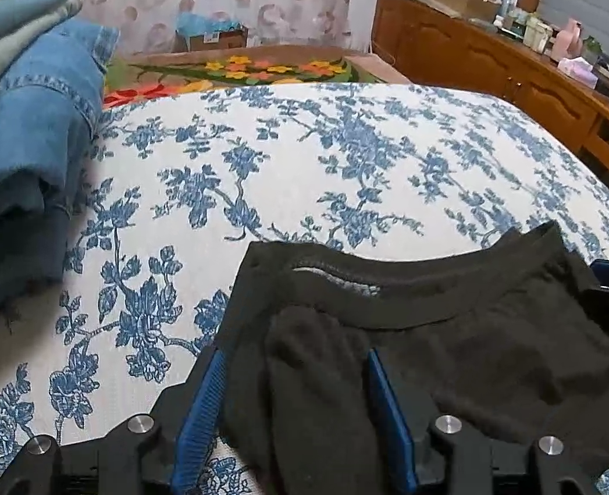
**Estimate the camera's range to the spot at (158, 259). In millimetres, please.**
About 166 millimetres from the camera.

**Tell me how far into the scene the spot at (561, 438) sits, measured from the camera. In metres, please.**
0.115 metres or so.

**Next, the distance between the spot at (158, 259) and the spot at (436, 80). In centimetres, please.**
It's about 182.5 centimetres.

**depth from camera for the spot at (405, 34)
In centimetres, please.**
I'd estimate 168.8 centimetres.

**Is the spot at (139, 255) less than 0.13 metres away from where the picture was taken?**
nope

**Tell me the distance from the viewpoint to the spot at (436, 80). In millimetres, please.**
Estimated at 1601 millimetres.

